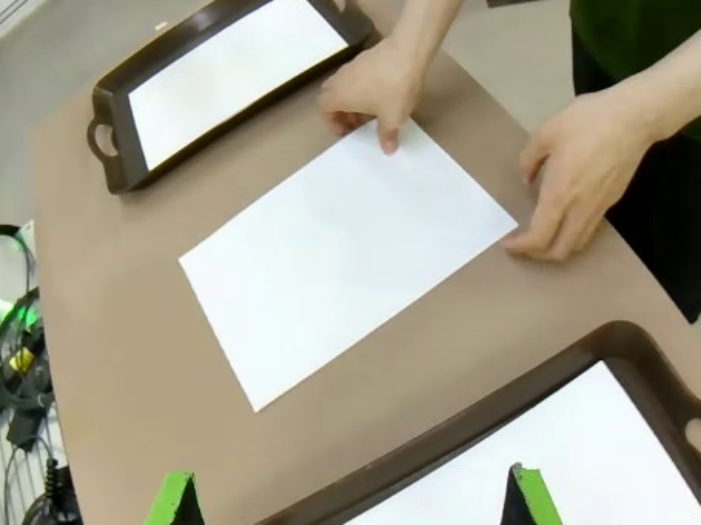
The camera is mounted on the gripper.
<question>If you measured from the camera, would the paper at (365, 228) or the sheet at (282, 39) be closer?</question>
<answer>the paper</answer>
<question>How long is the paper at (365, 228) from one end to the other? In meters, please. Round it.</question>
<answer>roughly 0.29 m</answer>
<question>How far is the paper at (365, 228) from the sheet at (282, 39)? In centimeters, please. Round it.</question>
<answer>roughly 35 cm</answer>
